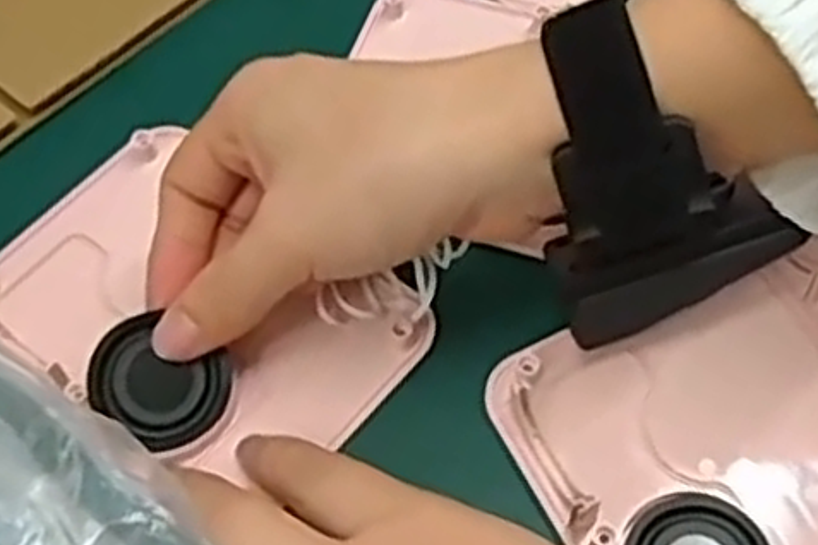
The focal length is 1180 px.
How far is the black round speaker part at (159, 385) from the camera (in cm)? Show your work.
Edges: (96, 346), (221, 420)
Actual span ~ 4.1 cm
Span in the image = sqrt((221 - 96)**2 + (420 - 346)**2) = 145 px
Distance = focal length * actual span / span in the image = 1180 * 4.1 / 145 = 33.4 cm
